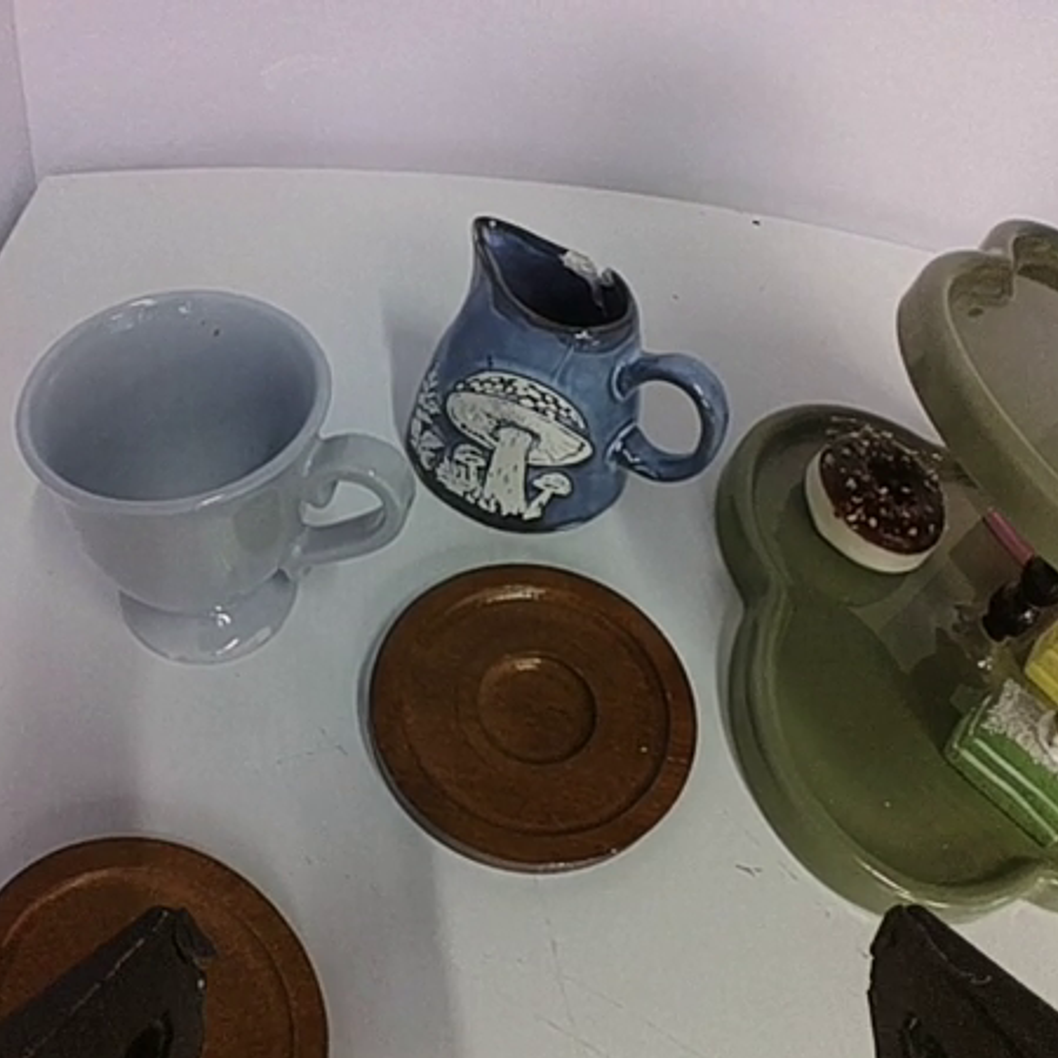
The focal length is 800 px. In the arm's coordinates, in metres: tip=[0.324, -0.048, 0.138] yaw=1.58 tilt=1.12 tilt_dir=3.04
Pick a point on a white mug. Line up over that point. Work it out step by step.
White mug: pixel (170, 417)
Going straight down, the gripper lands at: (432, 1032)
Gap right in the picture ≈ -0.104 m
Gap up in the picture ≈ 0.165 m
Picture right, in the arm's axes = (cos(yaw), sin(yaw)) = (cos(1.58), sin(1.58)) = (-0.009, 1.000)
Picture up, in the arm's axes = (-sin(yaw), cos(yaw)) = (-1.000, -0.009)
Move = gap right · picture right + gap up · picture up = -0.104 · (-0.009, 1.000) + 0.165 · (-1.000, -0.009) = (-0.164, -0.105) m
Target = tip + move = (0.324, -0.048) + (-0.164, -0.105) = (0.160, -0.153) m
Distance to move = √((-0.164)² + (-0.105)²) = 0.195 m
Lined up before the move (within 0.02 m)? 0.195 ≥ 0.02, so no
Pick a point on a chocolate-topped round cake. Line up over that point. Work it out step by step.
Chocolate-topped round cake: pixel (875, 494)
Going straight down, the gripper lands at: (432, 1032)
Gap right in the picture ≈ 0.168 m
Gap up in the picture ≈ 0.203 m
Picture right, in the arm's axes = (cos(yaw), sin(yaw)) = (cos(1.58), sin(1.58)) = (-0.009, 1.000)
Picture up, in the arm's axes = (-sin(yaw), cos(yaw)) = (-1.000, -0.009)
Move = gap right · picture right + gap up · picture up = 0.168 · (-0.009, 1.000) + 0.203 · (-1.000, -0.009) = (-0.205, 0.166) m
Target = tip + move = (0.324, -0.048) + (-0.205, 0.166) = (0.119, 0.118) m
Distance to move = √((-0.205)² + 0.166²) = 0.264 m
Lined up before the move (within 0.02 m)? 0.264 ≥ 0.02, so no
